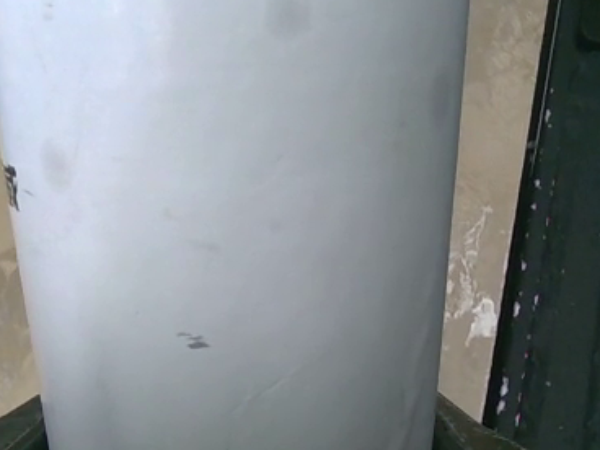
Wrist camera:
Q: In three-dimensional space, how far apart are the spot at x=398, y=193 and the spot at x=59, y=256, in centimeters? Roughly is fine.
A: Approximately 4 centimeters.
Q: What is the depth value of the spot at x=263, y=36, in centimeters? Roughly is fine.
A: Approximately 6 centimeters.
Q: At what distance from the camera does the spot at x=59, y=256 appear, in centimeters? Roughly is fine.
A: Approximately 7 centimeters.
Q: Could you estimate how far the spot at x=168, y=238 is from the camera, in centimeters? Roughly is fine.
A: Approximately 7 centimeters.
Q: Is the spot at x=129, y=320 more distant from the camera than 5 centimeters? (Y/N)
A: Y.
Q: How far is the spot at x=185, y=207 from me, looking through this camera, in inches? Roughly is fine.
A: Approximately 3 inches.
